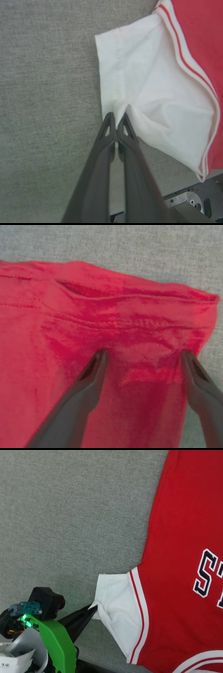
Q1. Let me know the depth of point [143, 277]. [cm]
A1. ~11.3 cm

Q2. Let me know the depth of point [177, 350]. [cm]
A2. ~10.4 cm

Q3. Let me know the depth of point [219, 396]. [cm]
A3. ~6.7 cm

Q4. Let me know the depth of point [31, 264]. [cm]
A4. ~12.7 cm

